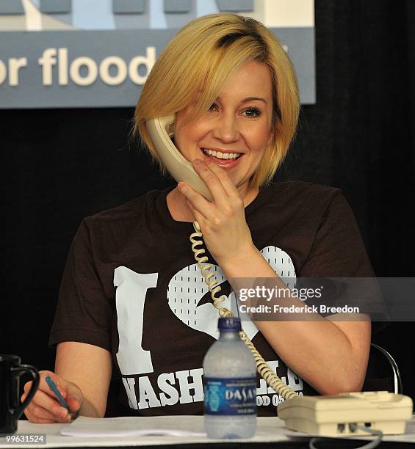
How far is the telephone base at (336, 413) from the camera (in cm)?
447.5
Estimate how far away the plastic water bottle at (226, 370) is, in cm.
445.3
